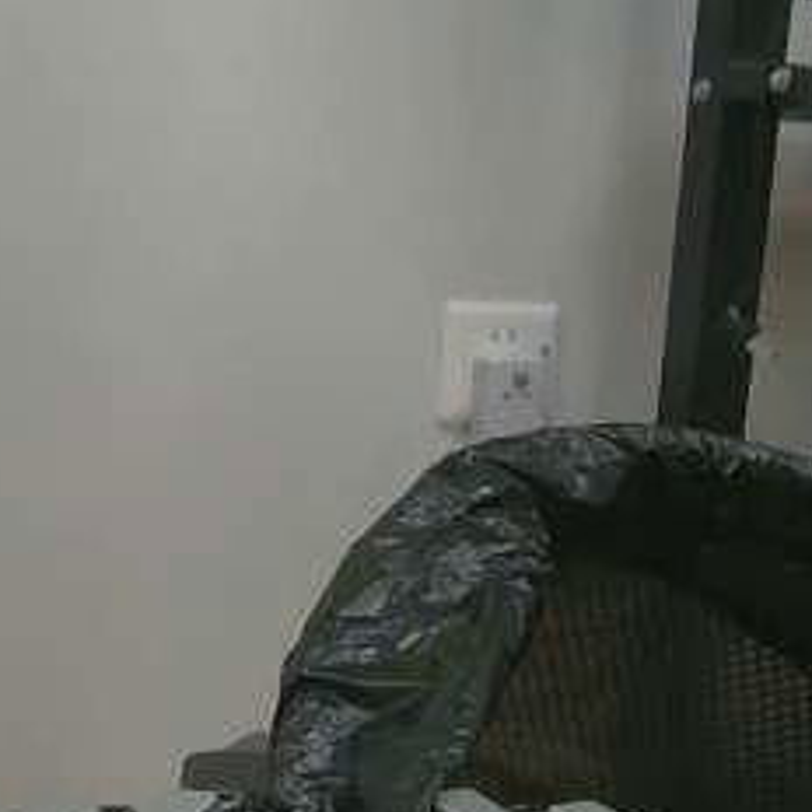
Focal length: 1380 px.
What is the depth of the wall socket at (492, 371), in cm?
98.7
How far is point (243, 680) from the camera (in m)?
0.984
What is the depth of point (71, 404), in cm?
91.9
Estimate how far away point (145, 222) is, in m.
0.903
